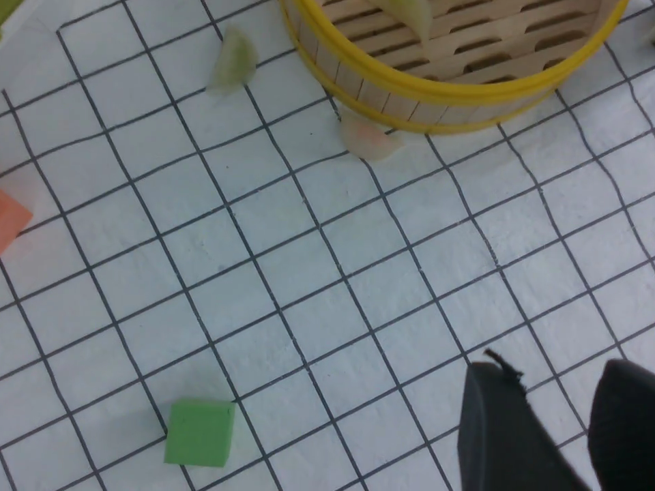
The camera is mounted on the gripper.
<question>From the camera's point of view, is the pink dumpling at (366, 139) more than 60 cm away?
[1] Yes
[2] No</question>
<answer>2</answer>
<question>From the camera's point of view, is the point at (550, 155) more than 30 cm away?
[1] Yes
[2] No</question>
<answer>1</answer>
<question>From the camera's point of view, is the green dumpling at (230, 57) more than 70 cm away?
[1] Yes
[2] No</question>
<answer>2</answer>
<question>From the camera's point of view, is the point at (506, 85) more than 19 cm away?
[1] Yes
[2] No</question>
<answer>1</answer>
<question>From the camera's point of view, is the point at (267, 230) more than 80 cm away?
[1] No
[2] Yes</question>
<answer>1</answer>
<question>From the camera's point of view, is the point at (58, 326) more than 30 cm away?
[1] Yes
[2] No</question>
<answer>1</answer>
